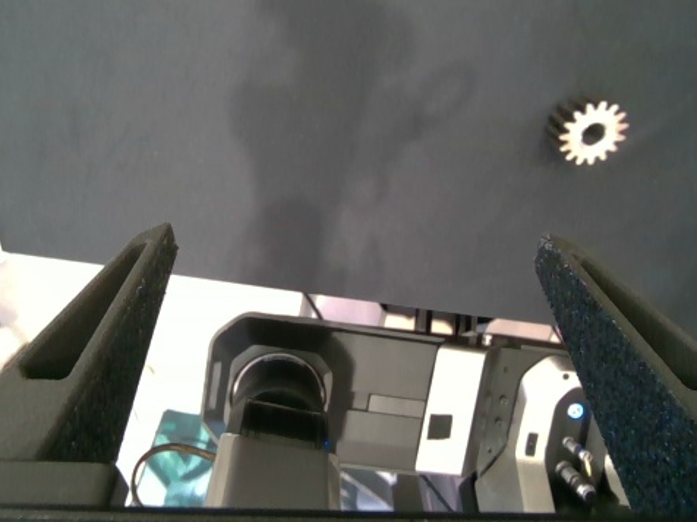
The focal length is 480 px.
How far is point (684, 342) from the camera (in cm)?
8.8
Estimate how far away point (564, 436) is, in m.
0.529
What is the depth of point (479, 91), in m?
0.318
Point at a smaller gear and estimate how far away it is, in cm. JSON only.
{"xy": [587, 122], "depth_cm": 30.2}
